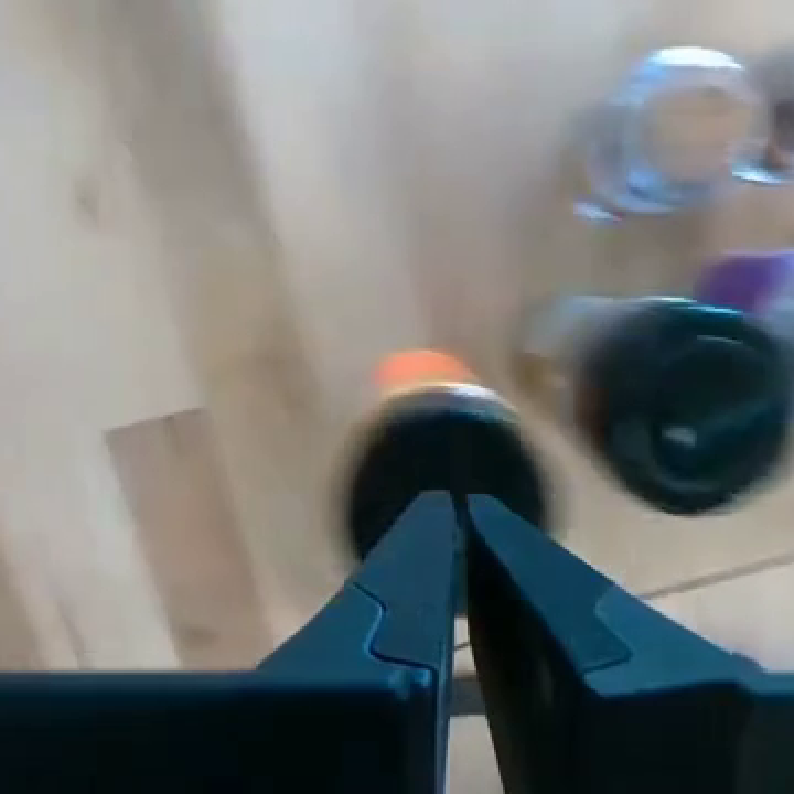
the depth at the black lid near (684, 398)?
a: 14.3 cm b: 8.9 cm
a
The black lid near (684, 398): how wide?
a: 4.1 cm b: 8.1 cm c: 2.0 cm
a
